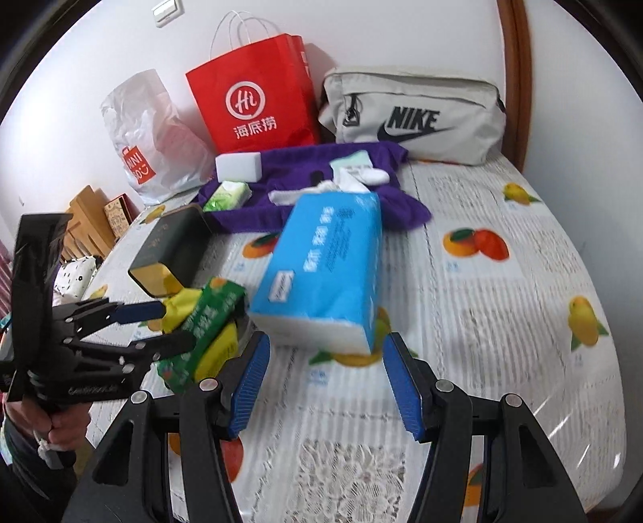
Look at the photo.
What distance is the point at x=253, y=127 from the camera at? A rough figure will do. ~43 centimetres
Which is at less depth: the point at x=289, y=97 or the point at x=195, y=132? the point at x=289, y=97
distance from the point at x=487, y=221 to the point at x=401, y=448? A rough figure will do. ~28 centimetres
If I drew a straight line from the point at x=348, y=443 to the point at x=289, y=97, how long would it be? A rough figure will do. ~52 centimetres
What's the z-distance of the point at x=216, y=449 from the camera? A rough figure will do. ~5 centimetres
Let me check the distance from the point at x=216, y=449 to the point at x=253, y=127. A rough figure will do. ~53 centimetres
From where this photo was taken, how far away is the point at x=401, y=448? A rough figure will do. ~14 centimetres
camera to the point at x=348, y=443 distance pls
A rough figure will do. ~15 centimetres
